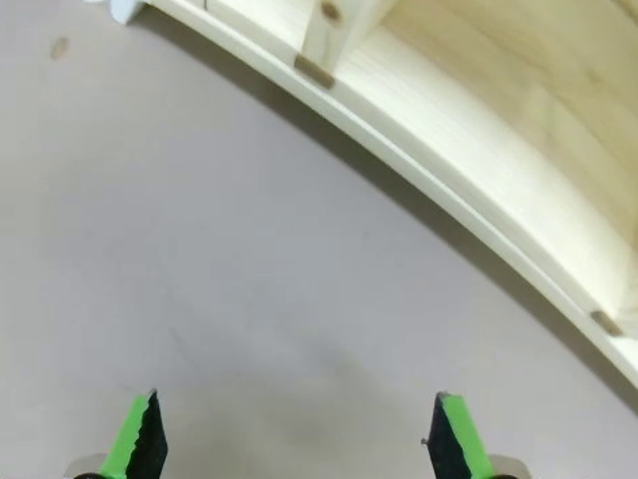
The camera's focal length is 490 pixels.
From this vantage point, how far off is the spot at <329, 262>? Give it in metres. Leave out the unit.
0.261
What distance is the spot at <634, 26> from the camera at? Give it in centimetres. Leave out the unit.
24.9
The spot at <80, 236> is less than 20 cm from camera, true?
No.
